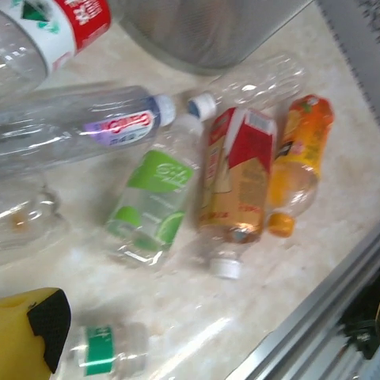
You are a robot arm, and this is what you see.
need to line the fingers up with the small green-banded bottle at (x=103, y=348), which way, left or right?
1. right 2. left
2. left
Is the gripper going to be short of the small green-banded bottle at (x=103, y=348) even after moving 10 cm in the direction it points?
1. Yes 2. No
2. No
